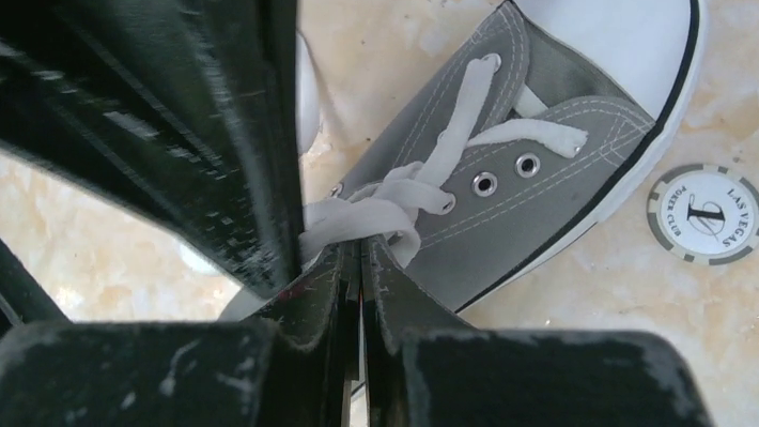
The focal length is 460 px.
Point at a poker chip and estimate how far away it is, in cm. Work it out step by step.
Location: (703, 208)
Endpoints: (700, 261), (714, 165)
Apparent size = √((714 - 700)² + (261 - 165)²) = 97 px
Actual size ≈ 3.8 cm
Depth = focal length · actual size / apparent size = 460 · 3.8 / 97 = 18.0 cm
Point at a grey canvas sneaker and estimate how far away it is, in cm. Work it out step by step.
Location: (512, 156)
Endpoints: (444, 65), (605, 217)
Apparent size = √((605 - 444)² + (217 - 65)²) = 221 px
Actual size ≈ 8.5 cm
Depth = focal length · actual size / apparent size = 460 · 8.5 / 221 = 17.7 cm
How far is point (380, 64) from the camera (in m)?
0.24
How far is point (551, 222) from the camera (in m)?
0.17
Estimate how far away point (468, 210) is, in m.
0.17
